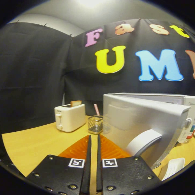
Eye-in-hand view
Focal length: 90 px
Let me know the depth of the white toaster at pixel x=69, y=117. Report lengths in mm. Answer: It's 467 mm away.
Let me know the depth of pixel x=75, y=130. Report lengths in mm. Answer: It's 499 mm away.
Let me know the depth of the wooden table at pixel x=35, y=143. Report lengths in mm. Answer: It's 289 mm away.
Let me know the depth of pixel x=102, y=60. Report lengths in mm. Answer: It's 740 mm away.
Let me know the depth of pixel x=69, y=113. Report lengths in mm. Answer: It's 466 mm away.
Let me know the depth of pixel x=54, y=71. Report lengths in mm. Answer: It's 901 mm away.
